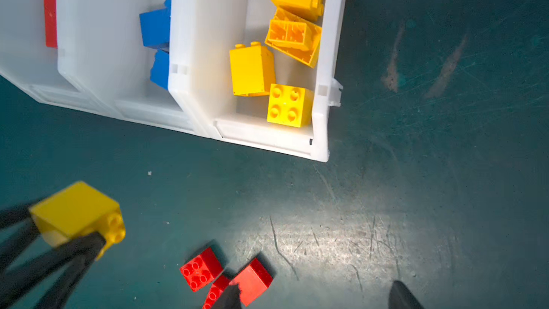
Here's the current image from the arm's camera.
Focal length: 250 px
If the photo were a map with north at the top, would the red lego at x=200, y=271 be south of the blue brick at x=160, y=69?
yes
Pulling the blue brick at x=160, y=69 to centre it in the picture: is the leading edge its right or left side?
right
